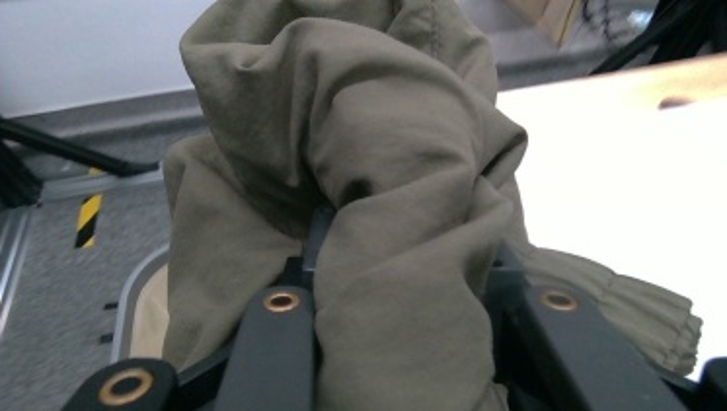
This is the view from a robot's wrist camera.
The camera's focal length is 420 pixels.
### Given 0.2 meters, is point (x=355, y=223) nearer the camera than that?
yes

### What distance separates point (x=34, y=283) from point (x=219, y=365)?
Just about 1290 millimeters.

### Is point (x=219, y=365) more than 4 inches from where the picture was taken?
no

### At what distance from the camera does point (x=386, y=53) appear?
Roughly 95 millimeters.

